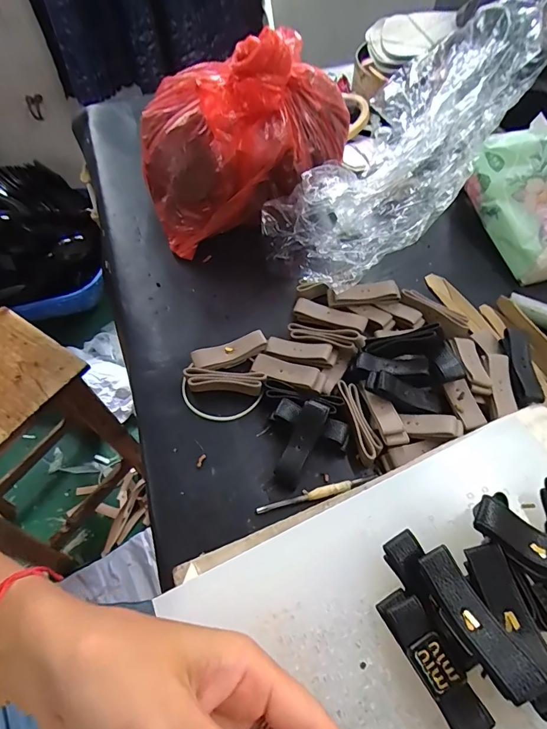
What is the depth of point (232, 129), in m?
0.35
